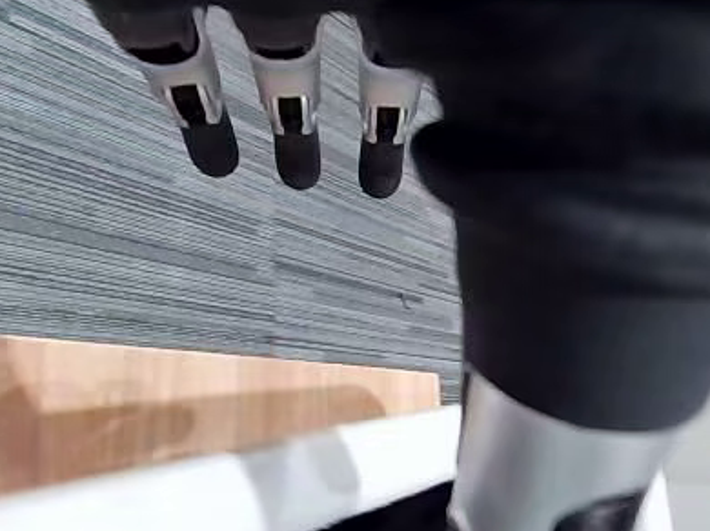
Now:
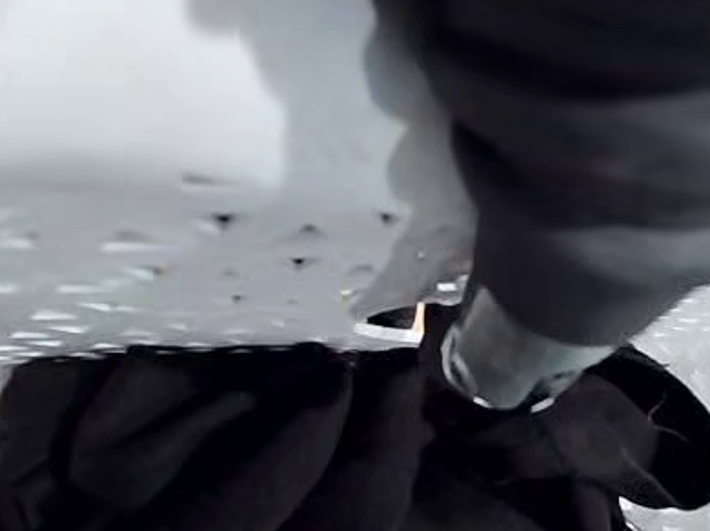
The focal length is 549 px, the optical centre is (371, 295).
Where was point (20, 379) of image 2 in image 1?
out of view
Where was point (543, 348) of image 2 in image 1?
on the gripper
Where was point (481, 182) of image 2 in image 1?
on the gripper
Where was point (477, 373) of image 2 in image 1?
on the gripper
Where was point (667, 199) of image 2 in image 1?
on the gripper
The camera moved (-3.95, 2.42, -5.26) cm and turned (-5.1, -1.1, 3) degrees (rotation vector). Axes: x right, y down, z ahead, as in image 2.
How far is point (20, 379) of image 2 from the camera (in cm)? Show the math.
Same point in image 1: out of view, so can't triangulate
Depth ≈ 16.5 cm
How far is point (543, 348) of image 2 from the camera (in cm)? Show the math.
Same point in image 1: it moves with the camera, so can't triangulate
Depth ≈ 9.2 cm
